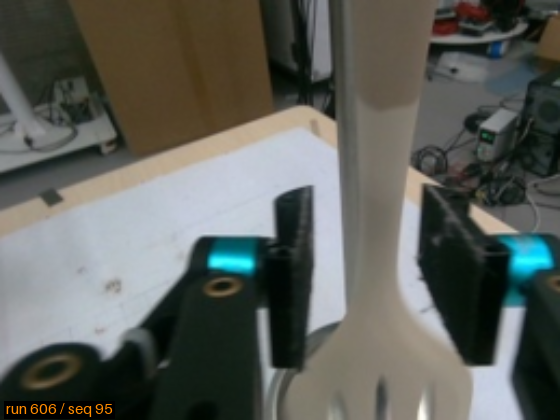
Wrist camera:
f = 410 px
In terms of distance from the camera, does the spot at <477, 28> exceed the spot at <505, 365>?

Yes.

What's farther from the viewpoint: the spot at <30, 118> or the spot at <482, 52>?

The spot at <482, 52>.

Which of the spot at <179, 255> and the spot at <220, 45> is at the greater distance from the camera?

The spot at <220, 45>.

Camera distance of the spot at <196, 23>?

Around 178 centimetres.

